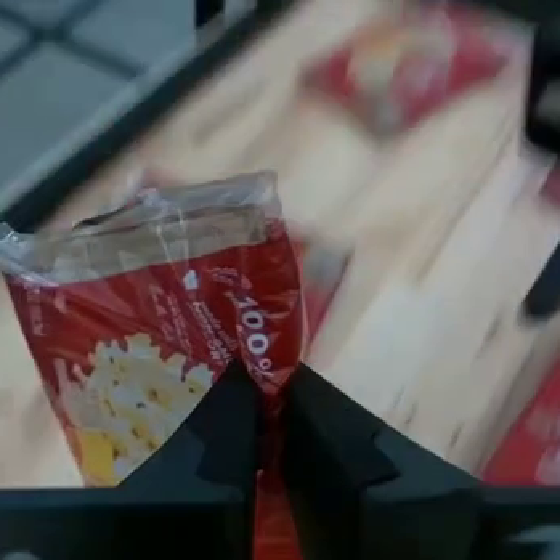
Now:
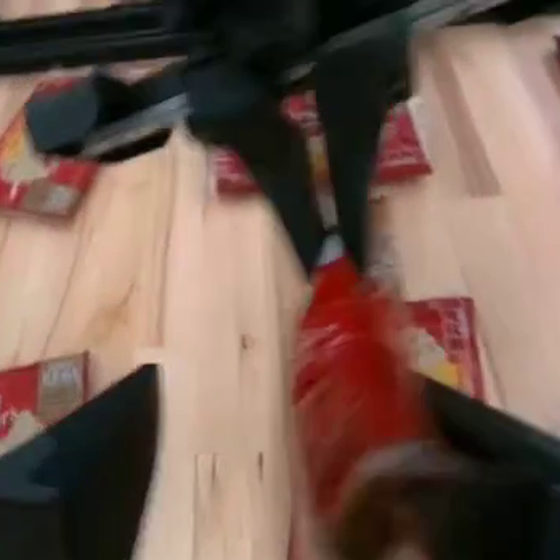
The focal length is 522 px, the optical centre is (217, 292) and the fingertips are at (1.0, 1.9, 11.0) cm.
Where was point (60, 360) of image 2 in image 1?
[327, 245]
